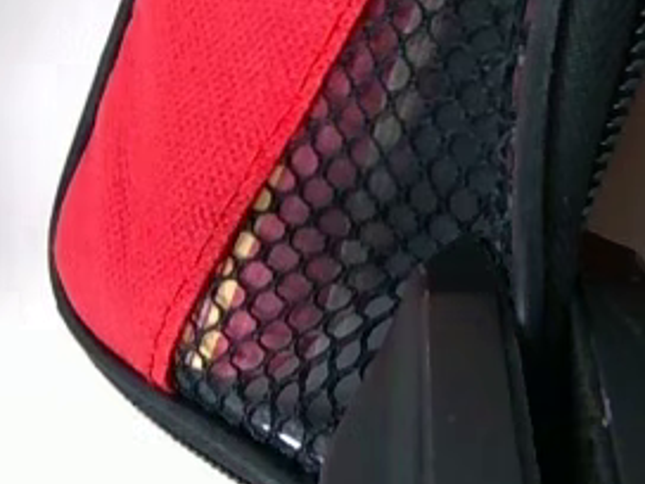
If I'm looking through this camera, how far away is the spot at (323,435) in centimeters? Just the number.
10.8
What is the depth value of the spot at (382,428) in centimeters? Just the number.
6.8
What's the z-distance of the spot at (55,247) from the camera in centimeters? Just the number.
16.0
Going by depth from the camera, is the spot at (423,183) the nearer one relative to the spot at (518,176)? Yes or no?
No.
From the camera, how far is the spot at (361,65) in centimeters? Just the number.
10.9
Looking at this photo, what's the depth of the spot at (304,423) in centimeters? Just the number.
11.0
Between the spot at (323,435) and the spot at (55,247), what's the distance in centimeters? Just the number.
7.2
